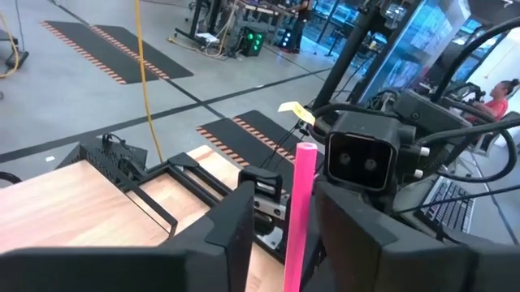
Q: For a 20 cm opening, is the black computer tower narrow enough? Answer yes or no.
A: no
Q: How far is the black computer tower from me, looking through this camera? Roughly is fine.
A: 460 cm
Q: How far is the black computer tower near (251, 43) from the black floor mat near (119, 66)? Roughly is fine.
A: 243 cm
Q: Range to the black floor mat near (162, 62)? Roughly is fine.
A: 326 cm
